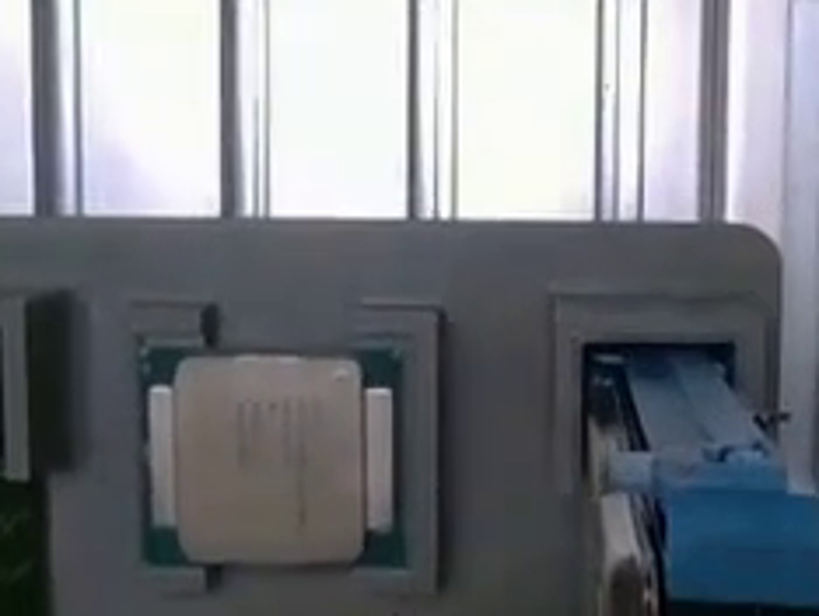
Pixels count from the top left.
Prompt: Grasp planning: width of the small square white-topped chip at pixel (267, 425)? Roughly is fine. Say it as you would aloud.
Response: four centimetres

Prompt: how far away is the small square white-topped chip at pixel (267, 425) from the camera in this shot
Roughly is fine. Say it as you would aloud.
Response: twenty-seven centimetres

